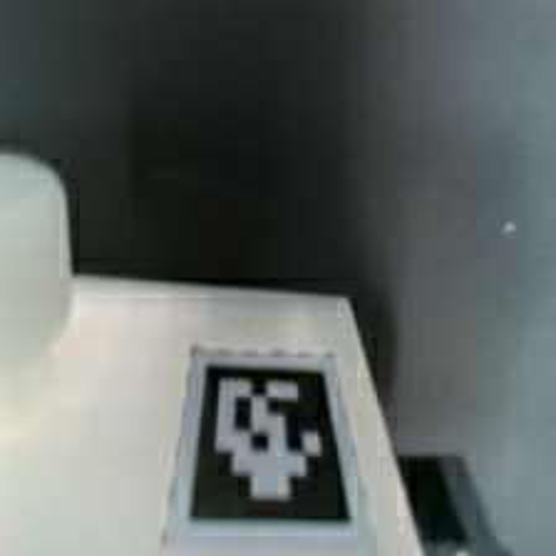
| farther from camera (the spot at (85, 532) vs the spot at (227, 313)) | The spot at (227, 313). |
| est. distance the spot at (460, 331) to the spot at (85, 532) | 76 mm. |
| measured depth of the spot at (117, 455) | 52 mm. |
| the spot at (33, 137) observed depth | 71 mm. |
